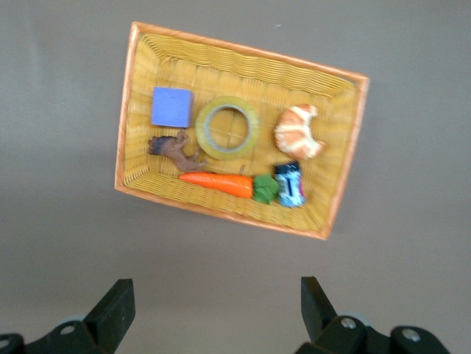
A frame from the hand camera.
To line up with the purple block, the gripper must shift left.
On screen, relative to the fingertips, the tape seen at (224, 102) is higher.
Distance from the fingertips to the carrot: 37.0 cm.
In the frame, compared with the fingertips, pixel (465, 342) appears lower.
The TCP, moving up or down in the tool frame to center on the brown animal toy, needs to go 7.4 cm up.
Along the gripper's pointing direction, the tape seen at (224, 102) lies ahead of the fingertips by 35.9 cm.
